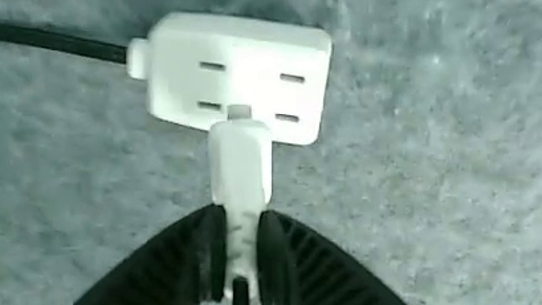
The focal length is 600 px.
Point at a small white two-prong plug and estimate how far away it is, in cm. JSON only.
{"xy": [241, 166], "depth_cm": 13.2}
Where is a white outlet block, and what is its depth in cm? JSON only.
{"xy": [239, 70], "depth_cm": 16.3}
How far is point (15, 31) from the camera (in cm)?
17.4
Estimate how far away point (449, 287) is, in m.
0.208
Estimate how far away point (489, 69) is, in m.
0.176
